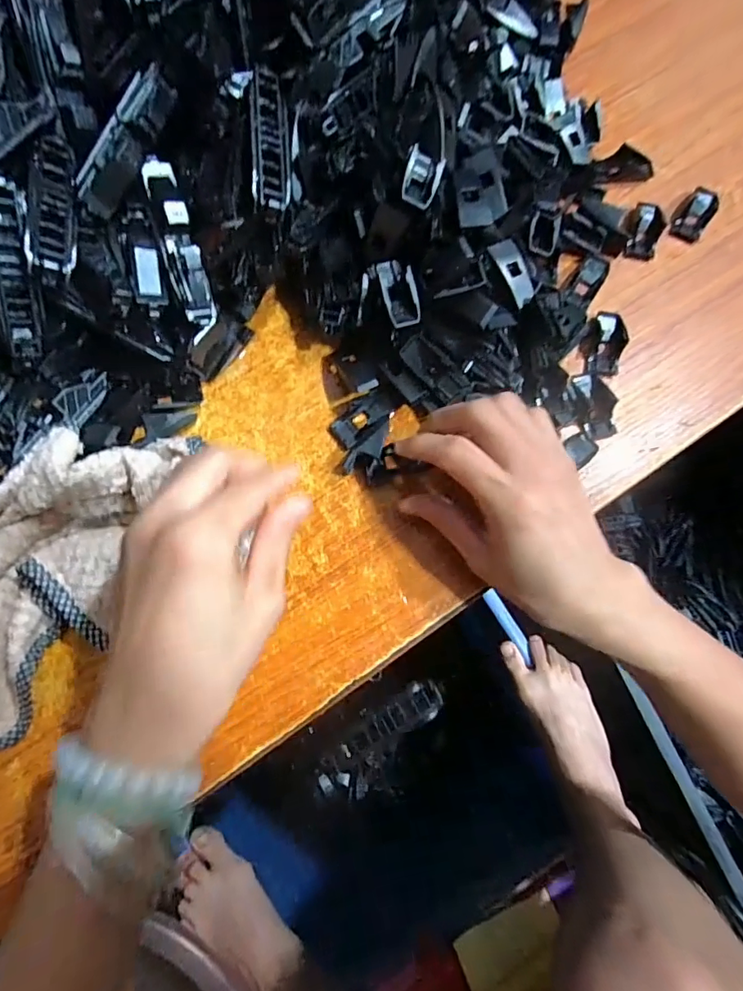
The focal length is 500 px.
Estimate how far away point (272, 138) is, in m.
0.252
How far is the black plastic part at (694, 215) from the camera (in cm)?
33.8
